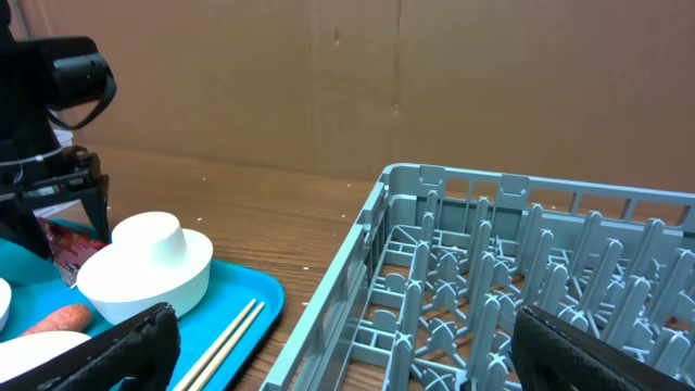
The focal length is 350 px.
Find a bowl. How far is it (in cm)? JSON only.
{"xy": [148, 270], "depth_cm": 31.9}
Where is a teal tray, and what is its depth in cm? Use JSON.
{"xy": [240, 284], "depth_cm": 38.7}
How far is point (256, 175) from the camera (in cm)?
67.2
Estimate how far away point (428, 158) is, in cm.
59.6
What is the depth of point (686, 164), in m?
0.484
